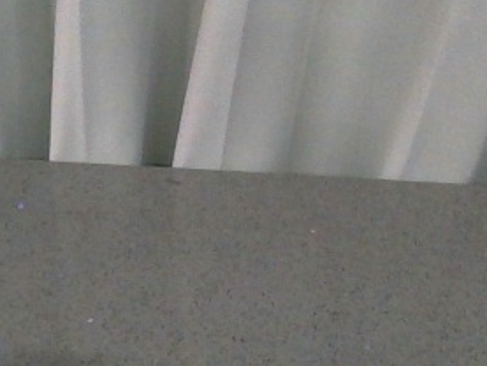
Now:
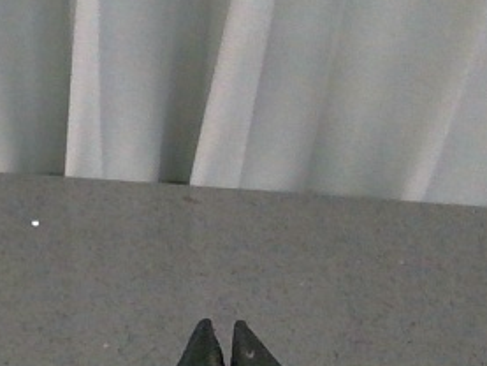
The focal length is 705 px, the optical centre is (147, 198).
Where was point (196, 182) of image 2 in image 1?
[178, 164]
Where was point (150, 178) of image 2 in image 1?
[133, 161]
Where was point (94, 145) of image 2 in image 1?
[77, 130]
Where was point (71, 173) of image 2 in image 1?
[55, 157]
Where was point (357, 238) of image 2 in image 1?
[336, 216]
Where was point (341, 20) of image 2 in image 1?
[317, 3]
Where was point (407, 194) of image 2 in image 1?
[384, 173]
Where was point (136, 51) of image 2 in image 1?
[117, 36]
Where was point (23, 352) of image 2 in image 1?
[10, 328]
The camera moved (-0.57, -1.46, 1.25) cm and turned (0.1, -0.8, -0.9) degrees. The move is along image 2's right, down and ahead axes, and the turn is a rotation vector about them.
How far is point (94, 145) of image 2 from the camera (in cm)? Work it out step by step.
In image 1: (77, 130)
Lens distortion: small
Without the rotation = (77, 130) rotated by (-0.1, 0.8, 0.9) degrees = (88, 130)
Disparity in y = 130 - 145 = -15 px
Pixels from centre = 130 - 198 = -68 px
Depth = (focal length * move down - pixels from centre * move ahead) / disparity = (705 * (-1.46) - (-68) * 1.25) / (-15) = (-1029.3 - (-85)) / (-15) = -944.3 / (-15) = 63.0 cm
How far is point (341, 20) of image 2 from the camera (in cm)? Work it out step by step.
In image 1: (317, 3)
Lens distortion: small
Without the rotation = (317, 3) rotated by (-0.1, 0.8, 0.9) degrees = (330, 6)
Disparity in y = 6 - 20 = -14 px
Pixels from centre = 6 - 198 = -192 px
Depth = (focal length * move down - pixels from centre * move ahead) / disparity = (705 * (-1.46) - (-192) * 1.25) / (-14) = (-1029.3 - (-240)) / (-14) = -789.3 / (-14) = 56.4 cm
